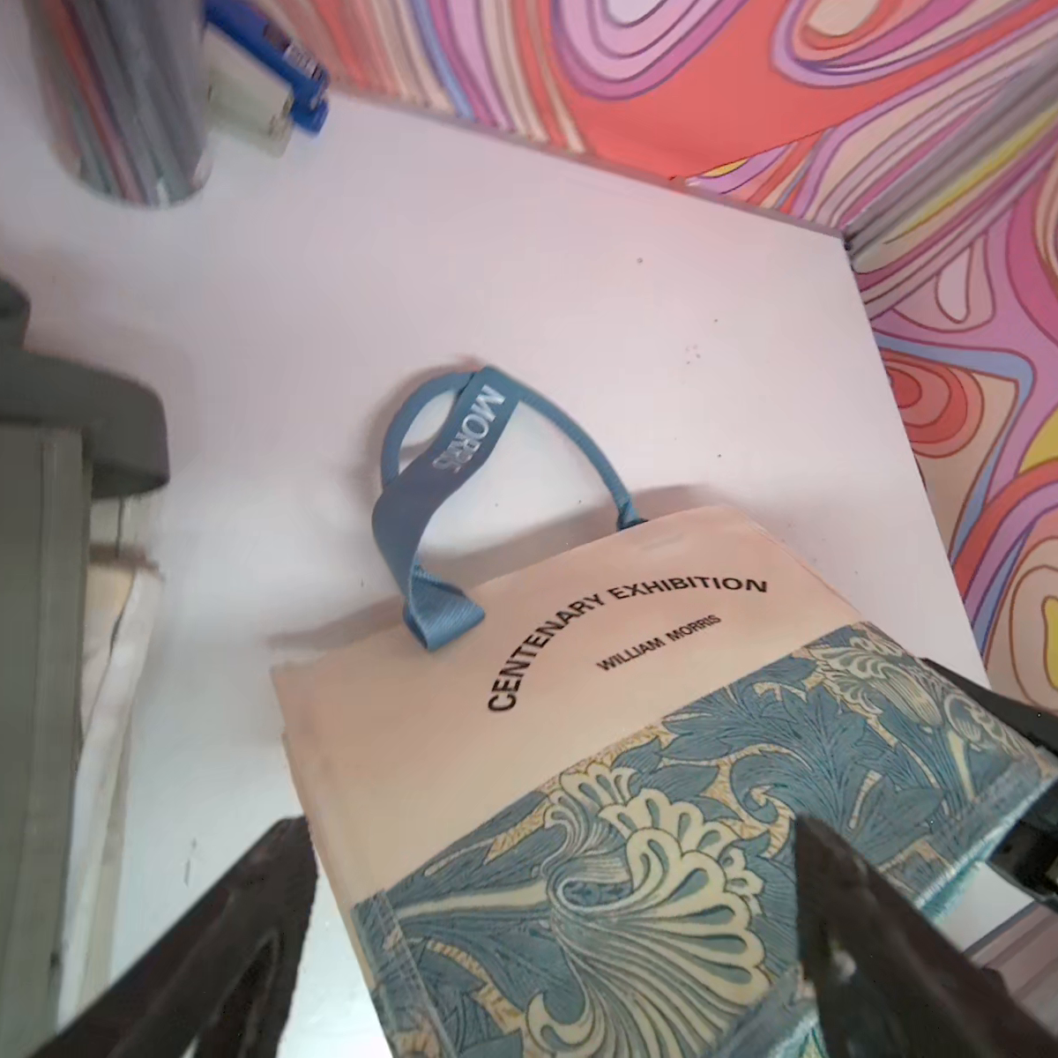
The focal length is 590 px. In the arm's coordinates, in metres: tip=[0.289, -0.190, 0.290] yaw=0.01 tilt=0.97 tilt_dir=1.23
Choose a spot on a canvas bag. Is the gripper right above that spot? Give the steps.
Canvas bag: pixel (555, 780)
Spot straight below the gripper: (364, 822)
Error right in the picture ~ 0.066 m
Error up in the picture ~ 0.013 m
Picture right, in the arm's axes = (cos(yaw), sin(yaw)) = (cos(0.01), sin(0.01)) = (1.000, 0.010)
Picture up, in the arm's axes = (-sin(yaw), cos(yaw)) = (-0.010, 1.000)
Move = error right * picture right + error up * picture up = 0.066 * (1.000, 0.010) + 0.013 * (-0.010, 1.000) = (0.066, 0.014) m
New position = tip + move = (0.289, -0.190) + (0.066, 0.014) = (0.355, -0.176) m
Length of the move = sqrt(0.066**2 + 0.014**2) = 0.067 m
Lined up (within 0.02 m)? 0.067 >= 0.02, so no
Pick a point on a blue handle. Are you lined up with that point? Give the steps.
Blue handle: pixel (443, 611)
Spot straight below the gripper: (364, 822)
Error right in the picture ~ 0.041 m
Error up in the picture ~ 0.092 m
Picture right, in the arm's axes = (cos(yaw), sin(yaw)) = (cos(0.01), sin(0.01)) = (1.000, 0.010)
Picture up, in the arm's axes = (-sin(yaw), cos(yaw)) = (-0.010, 1.000)
Move = error right * picture right + error up * picture up = 0.041 * (1.000, 0.010) + 0.092 * (-0.010, 1.000) = (0.040, 0.092) m
New position = tip + move = (0.289, -0.190) + (0.040, 0.092) = (0.329, -0.098) m
Length of the move = sqrt(0.040**2 + 0.092**2) = 0.100 m
Lined up (within 0.02 m)? 0.100 >= 0.02, so no
